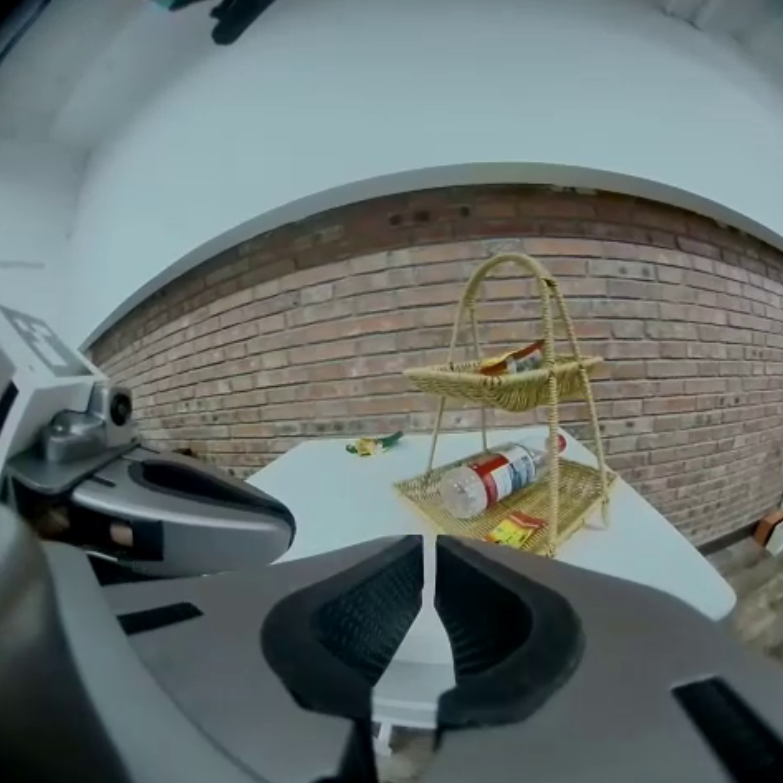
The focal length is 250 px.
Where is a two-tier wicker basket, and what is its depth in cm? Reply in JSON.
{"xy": [575, 489], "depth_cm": 33.6}
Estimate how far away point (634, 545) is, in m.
0.23
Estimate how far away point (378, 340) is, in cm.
68.4
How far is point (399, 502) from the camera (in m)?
0.41
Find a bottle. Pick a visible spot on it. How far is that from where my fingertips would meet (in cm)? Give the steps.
Where the fingertips would meet: at (408, 535), depth ≈ 10.7 cm
Bottle: at (472, 489), depth ≈ 30.7 cm
Ahead = object depth − fingertip depth = 30.7 − 10.7 = 20.0 cm
Right of the fingertips ≈ 6.8 cm
Down from the fingertips ≈ 3.8 cm
Total distance = √(ahead² + right² + down²) = √(20.0² + 6.8² + 3.8²) = 21.5 cm
